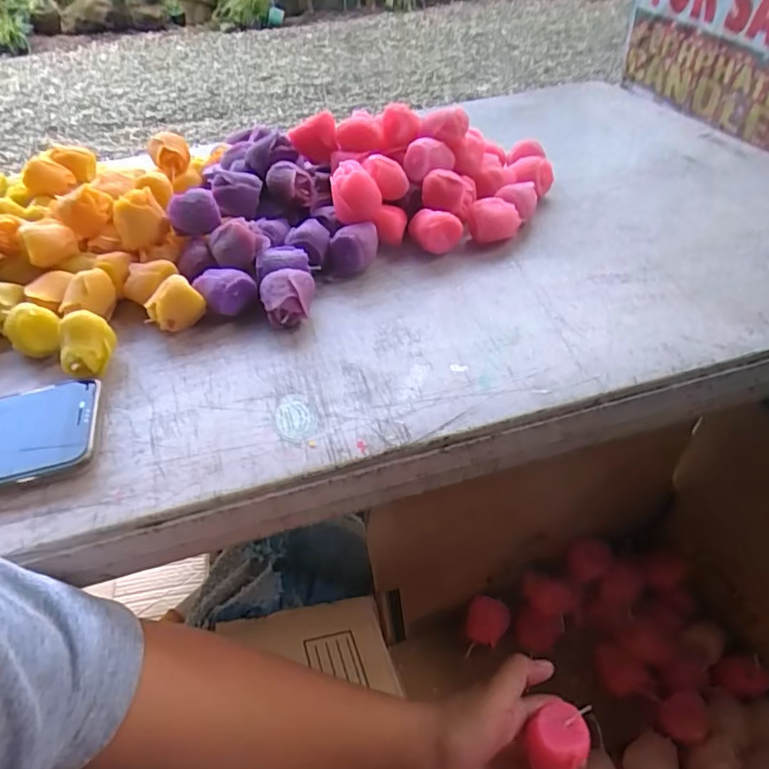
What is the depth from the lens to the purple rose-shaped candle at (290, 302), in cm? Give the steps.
Edge pixels: (287, 268), (287, 328)
True size across the line of sight ≈ 4.5 cm
Size in the image = 328 − 268 = 60 px
Focal length ≈ 550 px
Distance from the camera = focal length × true size / size in the image = 550 × 4.5 / 60 = 41.2 cm
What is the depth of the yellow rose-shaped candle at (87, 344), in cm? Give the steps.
Edge pixels: (87, 310), (87, 378)
True size across the line of sight ≈ 4.7 cm
Size in the image = 378 − 310 = 68 px
Distance from the camera = focal length × true size / size in the image = 550 × 4.7 / 68 = 38.0 cm
